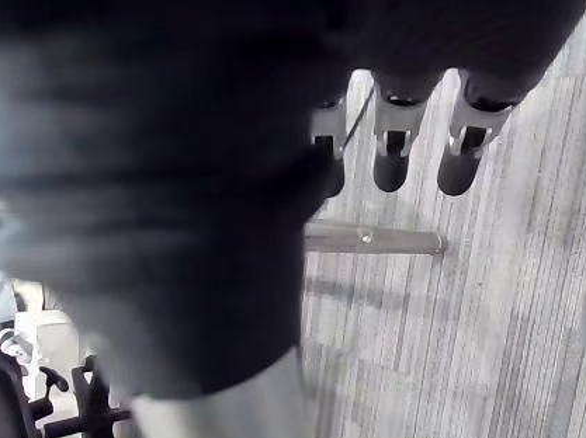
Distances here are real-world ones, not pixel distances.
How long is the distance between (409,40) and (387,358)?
69.7 centimetres

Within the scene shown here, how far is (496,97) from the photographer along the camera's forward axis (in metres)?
0.105

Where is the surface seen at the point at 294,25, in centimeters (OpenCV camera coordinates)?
(0.0, -2.3, 5.5)

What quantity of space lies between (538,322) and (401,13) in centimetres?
60.5

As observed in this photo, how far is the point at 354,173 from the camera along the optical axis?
77.3cm

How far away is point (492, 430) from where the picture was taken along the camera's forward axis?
58.0cm

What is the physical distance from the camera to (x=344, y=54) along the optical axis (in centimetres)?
6.5

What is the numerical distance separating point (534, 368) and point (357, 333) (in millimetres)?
293

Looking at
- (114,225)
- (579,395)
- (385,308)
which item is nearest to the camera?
(114,225)

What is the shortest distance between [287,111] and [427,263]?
0.652m

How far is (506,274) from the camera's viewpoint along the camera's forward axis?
1.931ft

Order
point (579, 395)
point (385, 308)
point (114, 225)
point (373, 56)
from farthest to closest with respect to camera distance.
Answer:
point (385, 308)
point (579, 395)
point (373, 56)
point (114, 225)

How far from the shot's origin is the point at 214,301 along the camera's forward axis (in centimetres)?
6.1

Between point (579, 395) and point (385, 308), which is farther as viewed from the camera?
point (385, 308)

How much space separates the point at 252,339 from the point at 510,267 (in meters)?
0.612

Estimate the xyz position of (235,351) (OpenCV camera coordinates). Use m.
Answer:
(-0.009, 0.020, 0.064)

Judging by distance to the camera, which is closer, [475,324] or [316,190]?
[316,190]

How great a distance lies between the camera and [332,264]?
79.2 centimetres

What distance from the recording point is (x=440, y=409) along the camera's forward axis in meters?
0.635

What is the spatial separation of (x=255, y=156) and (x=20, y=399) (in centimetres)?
106.3

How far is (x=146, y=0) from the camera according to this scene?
4.8 cm

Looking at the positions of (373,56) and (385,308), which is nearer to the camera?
(373,56)

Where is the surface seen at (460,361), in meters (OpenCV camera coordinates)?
(0.258, 0.219, 0.620)
